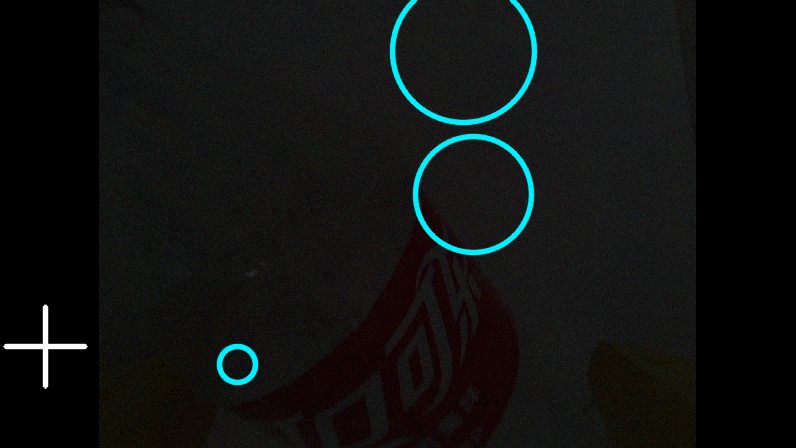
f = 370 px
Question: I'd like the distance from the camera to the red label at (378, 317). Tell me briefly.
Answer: About 61 millimetres.

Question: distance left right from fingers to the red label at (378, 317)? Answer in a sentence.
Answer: It comes to 5 millimetres left.

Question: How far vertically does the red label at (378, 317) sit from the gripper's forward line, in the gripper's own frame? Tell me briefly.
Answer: Estimate: 31 millimetres up.

